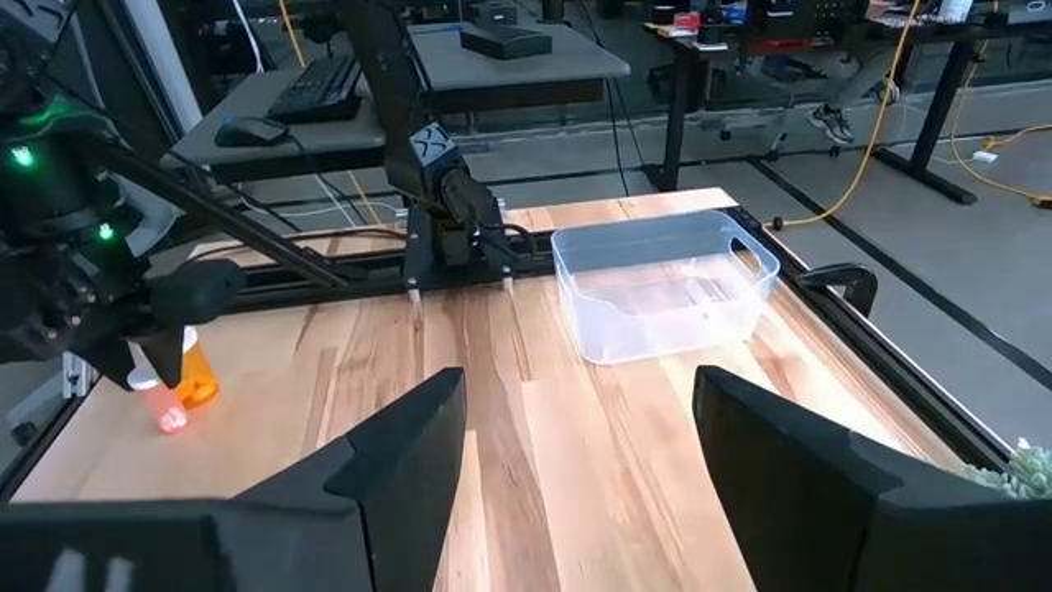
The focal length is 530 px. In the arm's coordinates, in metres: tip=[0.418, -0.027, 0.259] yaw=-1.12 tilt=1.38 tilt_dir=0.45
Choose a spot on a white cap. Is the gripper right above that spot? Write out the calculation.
White cap: pixel (143, 379)
Going straight down, the gripper lands: below the image
Gap right in the image ≈ -0.326 m
Gap up in the image ≈ 0.235 m
Image right, in the arm's axes = (cos(yaw), sin(yaw)) = (cos(-1.12), sin(-1.12)) = (0.436, -0.900)
Image up, in the arm's axes = (-sin(yaw), cos(yaw)) = (0.900, 0.436)
Move = gap right · image right + gap up · image up = -0.326 · (0.436, -0.900) + 0.235 · (0.900, 0.436) = (0.069, 0.396) m
Target = tip + move = (0.418, -0.027) + (0.069, 0.396) = (0.487, 0.369) m
Distance to move = √(0.069² + 0.396²) = 0.402 m
Lined up (within 0.02 m)? 0.402 ≥ 0.02, so no
